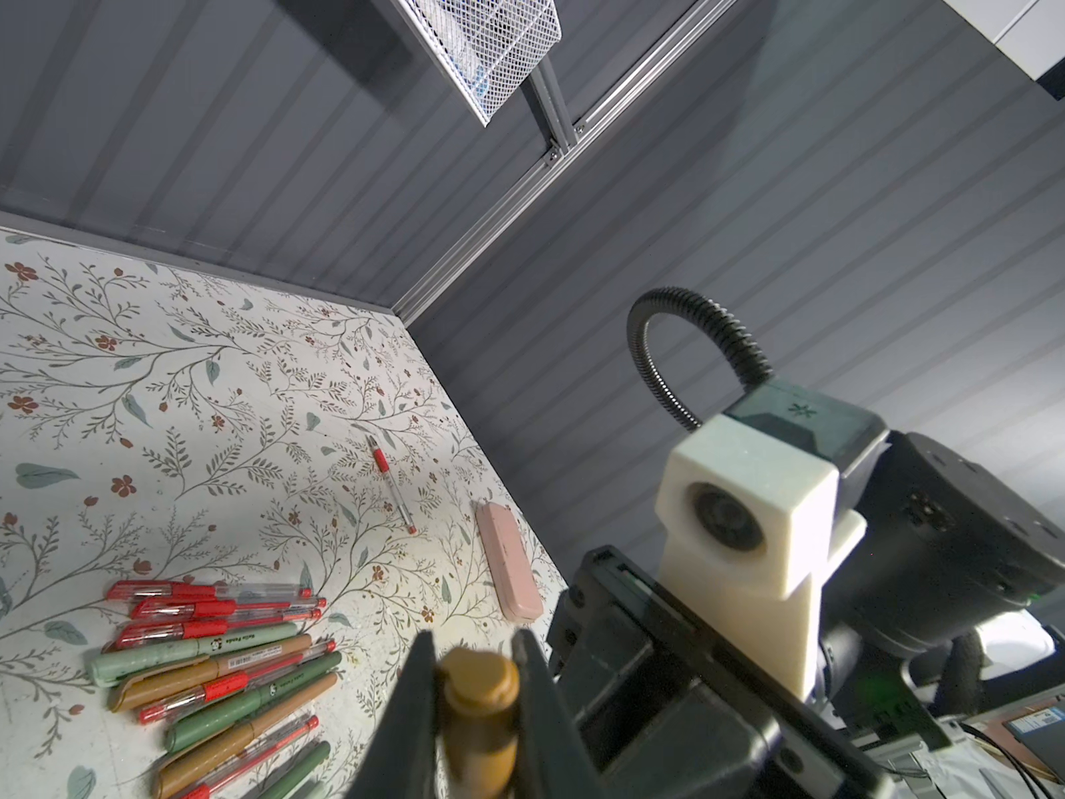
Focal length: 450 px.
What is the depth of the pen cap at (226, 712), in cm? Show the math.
Real span ≈ 13.3 cm
Opposite edges: (165, 743), (341, 655)
Span in pixels = √((341 - 165)² + (743 - 655)²) = 197 px
Distance from the camera = focal length · real span / span in pixels = 450 · 13.3 / 197 = 30.4 cm
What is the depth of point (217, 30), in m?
0.390
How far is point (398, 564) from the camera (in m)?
0.510
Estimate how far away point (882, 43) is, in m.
0.657
